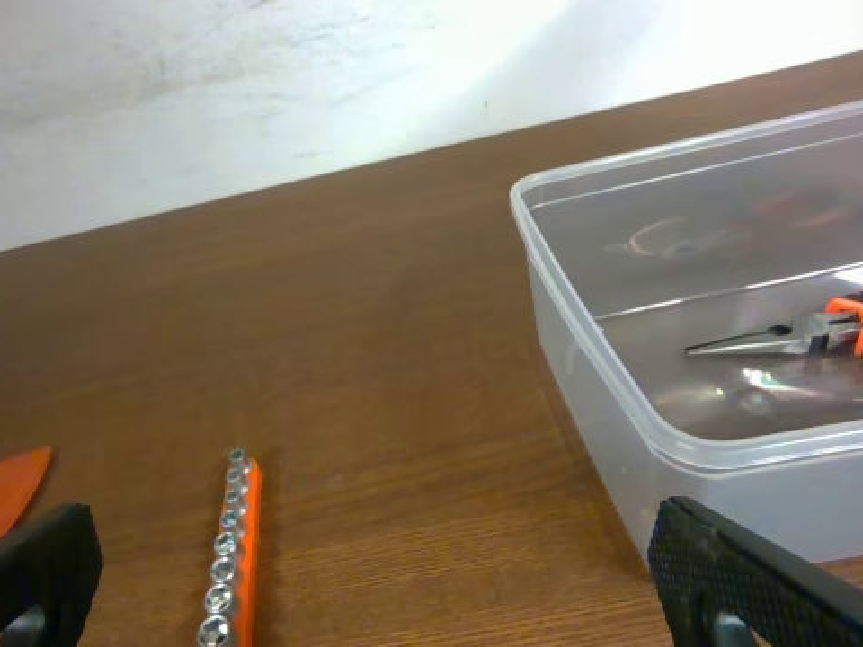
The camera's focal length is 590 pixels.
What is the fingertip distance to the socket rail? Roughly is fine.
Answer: 198 millimetres.
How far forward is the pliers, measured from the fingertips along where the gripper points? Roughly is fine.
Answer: 192 millimetres.
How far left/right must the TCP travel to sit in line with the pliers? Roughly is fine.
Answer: 241 millimetres to the right.
